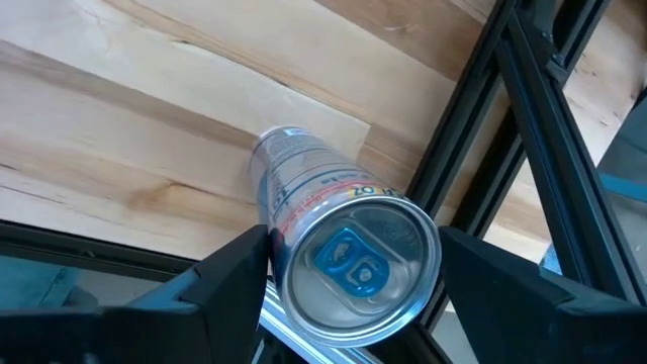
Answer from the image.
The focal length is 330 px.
Distance of the can from the lens (cm)? No need to be exact.
Answer:
10 cm.
